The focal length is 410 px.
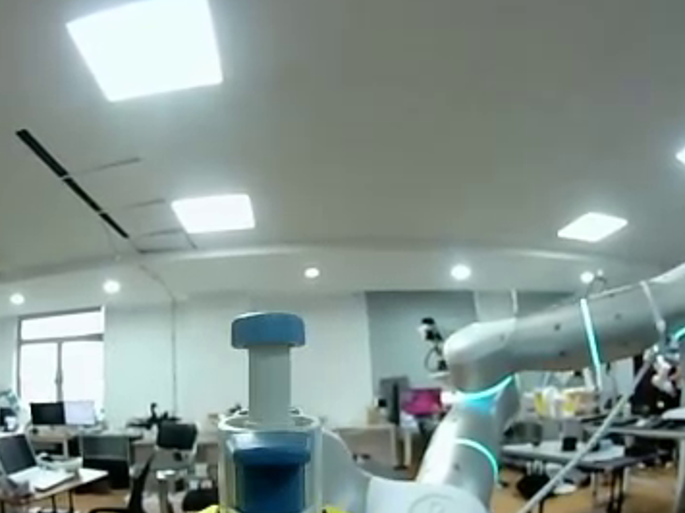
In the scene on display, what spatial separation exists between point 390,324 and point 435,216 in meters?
2.279

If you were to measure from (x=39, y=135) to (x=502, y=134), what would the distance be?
109.10 inches

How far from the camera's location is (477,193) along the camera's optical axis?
3.299m

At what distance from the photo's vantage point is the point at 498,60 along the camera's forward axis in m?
1.856

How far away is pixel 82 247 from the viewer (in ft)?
11.017

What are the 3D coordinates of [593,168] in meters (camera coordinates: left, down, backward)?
(-1.994, -0.813, -2.781)

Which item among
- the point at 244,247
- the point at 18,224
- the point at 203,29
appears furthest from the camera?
the point at 244,247

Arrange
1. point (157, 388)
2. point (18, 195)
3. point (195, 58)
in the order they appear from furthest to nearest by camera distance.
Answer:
point (157, 388) > point (18, 195) > point (195, 58)

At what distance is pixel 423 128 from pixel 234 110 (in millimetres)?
1119

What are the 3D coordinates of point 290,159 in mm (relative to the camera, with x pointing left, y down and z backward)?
(321, -655, -2666)

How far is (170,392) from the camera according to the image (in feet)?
15.211

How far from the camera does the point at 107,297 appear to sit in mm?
4643

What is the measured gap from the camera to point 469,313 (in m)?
5.886

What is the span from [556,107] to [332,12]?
144.1 cm

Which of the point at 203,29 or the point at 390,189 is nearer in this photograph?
the point at 203,29

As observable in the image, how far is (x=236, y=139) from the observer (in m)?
2.370

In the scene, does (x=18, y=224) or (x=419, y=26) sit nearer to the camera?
(x=419, y=26)

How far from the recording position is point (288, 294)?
549.2 cm

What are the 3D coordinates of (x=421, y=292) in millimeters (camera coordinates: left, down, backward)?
(-1141, 480, -5837)

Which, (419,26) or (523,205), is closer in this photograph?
(419,26)

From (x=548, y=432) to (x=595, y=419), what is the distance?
2.310 feet

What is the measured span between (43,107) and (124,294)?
346.6cm

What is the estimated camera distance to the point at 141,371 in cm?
466.4
